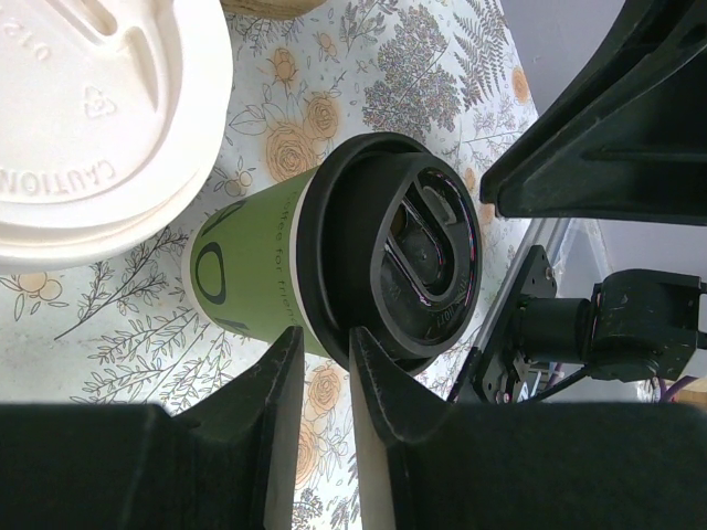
Given the round black plastic lid located at 403,262 and the point at 471,215, the farther one from the lens is the point at 471,215.
The depth of the point at 601,77 exceeds that of the point at 369,345 by 0.062 metres.
The green paper coffee cup located at 244,264 sits 0.178 metres from the camera.
Seen from the camera, the point at 239,102 lies at a depth of 0.259 metres.
The extra depth of the point at 329,506 over the point at 215,303 is 0.086 metres.
In this image, the depth of the point at 653,147 is roughly 0.174 metres.
